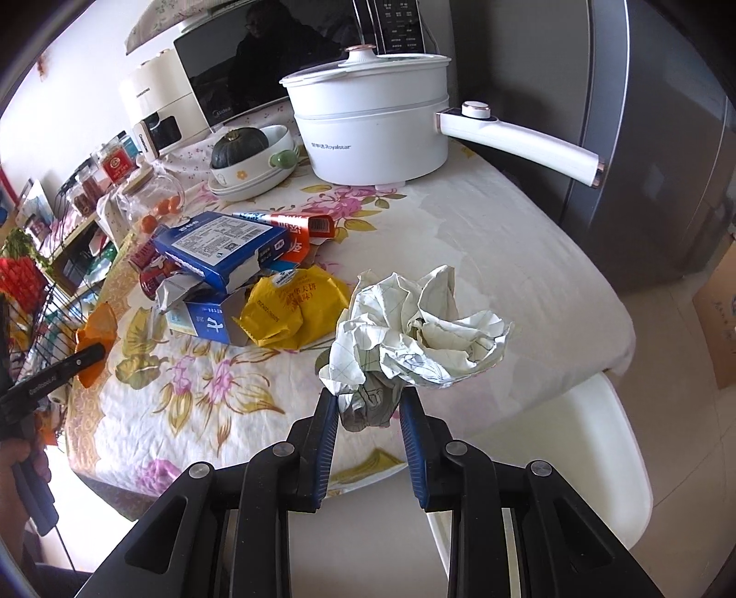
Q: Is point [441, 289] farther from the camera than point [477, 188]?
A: no
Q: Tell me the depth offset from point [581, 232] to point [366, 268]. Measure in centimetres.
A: about -7.0 cm
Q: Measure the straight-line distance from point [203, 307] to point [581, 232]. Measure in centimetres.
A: about 53.2 cm
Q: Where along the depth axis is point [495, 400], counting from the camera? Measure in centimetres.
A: about 18.9 cm
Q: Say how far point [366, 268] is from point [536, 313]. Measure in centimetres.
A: about 17.0 cm
